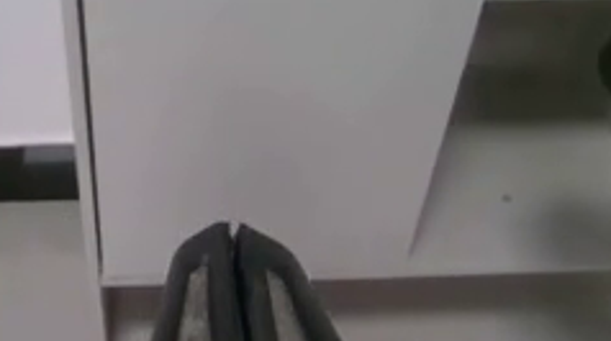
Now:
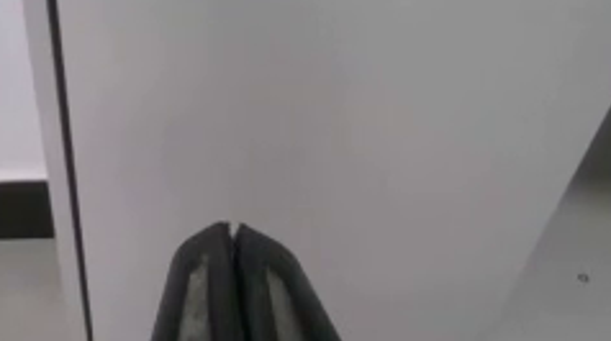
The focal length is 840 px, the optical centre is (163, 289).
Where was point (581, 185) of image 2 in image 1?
[503, 134]
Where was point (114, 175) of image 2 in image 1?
[125, 64]
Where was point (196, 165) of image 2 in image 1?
[185, 57]
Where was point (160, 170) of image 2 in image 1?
[158, 60]
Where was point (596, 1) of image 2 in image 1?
out of view
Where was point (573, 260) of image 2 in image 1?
[496, 187]
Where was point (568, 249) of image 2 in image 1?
[492, 180]
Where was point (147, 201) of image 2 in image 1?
[149, 88]
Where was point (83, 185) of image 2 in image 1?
[102, 73]
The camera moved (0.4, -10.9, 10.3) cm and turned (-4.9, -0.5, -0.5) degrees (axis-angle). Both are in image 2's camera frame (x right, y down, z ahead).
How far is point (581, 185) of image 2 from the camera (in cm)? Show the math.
Same point in image 1: (503, 134)
Lens distortion: small
Corrected for the turn = (503, 134) rotated by (4.9, 0.5, 0.5) degrees = (520, 61)
Disparity in y = 61 - 185 = -124 px
Pixels from centre = 61 - 289 = -228 px
Depth = (focal length · move down - pixels from centre · move ahead) / disparity = (840 · (-10.9) - (-228) · 10.3) / (-124) = (-9156 - (-2348.4)) / (-124) = -6807.6 / (-124) = 54.9 cm
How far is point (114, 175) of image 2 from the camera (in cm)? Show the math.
Same point in image 1: (125, 64)
Lens distortion: small
Corrected for the turn = (125, 64) rotated by (4.9, 0.5, 0.5) degrees = (134, -15)
Disparity in y = -15 - 175 = -190 px
Pixels from centre = -15 - 289 = -304 px
Depth = (focal length · move down - pixels from centre · move ahead) / disparity = (840 · (-10.9) - (-304) · 10.3) / (-190) = (-9156 - (-3131.2)) / (-190) = -6024.8 / (-190) = 31.7 cm
